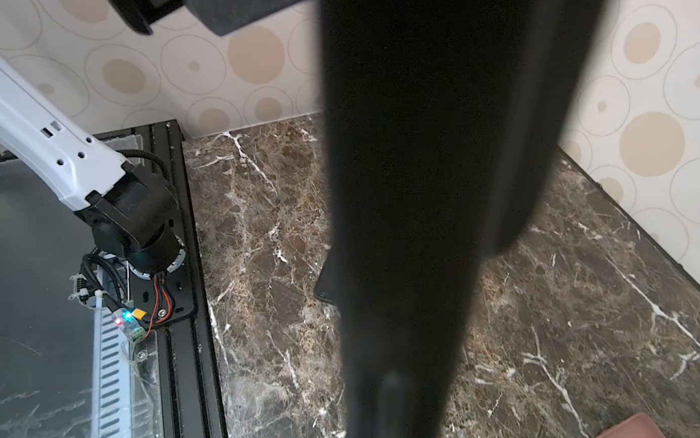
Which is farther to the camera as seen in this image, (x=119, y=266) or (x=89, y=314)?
(x=119, y=266)

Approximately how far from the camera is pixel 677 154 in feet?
1.67

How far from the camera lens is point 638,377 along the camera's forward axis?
1.333 ft

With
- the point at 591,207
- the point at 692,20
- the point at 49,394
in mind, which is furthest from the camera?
the point at 591,207

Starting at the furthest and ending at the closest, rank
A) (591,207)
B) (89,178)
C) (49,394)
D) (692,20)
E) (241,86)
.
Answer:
1. (241,86)
2. (591,207)
3. (692,20)
4. (49,394)
5. (89,178)

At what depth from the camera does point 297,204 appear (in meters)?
0.59

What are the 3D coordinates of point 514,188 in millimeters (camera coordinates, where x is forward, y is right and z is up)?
(51, 26, 4)

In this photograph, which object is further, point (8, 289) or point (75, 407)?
point (8, 289)

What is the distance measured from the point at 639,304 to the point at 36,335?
0.83 meters

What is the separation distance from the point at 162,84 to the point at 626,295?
859 mm

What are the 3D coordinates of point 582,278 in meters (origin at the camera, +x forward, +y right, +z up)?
(0.496, 0.369, -0.089)

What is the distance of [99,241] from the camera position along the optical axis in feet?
1.43

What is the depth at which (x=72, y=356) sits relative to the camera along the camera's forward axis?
1.463 ft

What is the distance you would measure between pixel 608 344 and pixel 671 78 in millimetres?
410

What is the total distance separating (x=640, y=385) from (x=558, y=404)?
0.404 feet

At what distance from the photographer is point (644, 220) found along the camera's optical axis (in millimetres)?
578

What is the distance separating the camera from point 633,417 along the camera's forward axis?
0.37 metres

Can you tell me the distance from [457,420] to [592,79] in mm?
634

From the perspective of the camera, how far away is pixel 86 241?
1.793ft

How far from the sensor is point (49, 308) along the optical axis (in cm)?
48.4

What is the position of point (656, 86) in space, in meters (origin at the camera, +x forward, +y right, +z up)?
(0.518, 0.510, 0.207)

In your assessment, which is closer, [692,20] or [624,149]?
[692,20]

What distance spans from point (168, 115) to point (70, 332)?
407 mm
